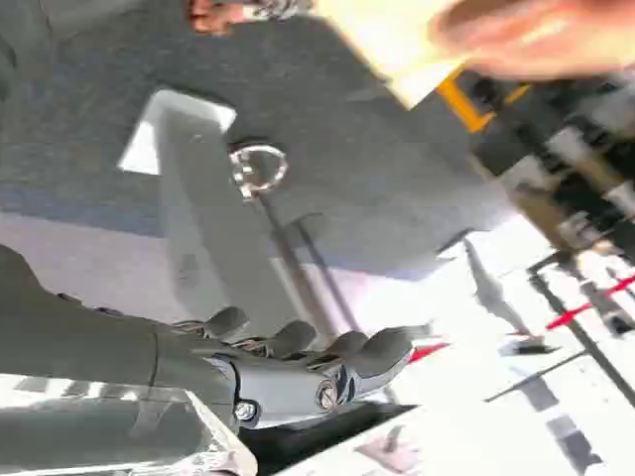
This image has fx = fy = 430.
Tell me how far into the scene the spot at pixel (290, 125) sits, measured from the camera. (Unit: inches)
Around 59.8in.
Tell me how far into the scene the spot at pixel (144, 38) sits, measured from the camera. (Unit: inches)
Around 42.4in.
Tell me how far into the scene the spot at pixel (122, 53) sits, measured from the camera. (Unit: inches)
Around 42.6in.
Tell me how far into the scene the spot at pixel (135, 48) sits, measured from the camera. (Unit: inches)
Around 42.6in.
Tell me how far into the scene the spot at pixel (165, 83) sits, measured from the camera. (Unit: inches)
Around 47.1in.
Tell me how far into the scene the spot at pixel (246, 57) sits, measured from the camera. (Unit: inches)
Around 49.0in.
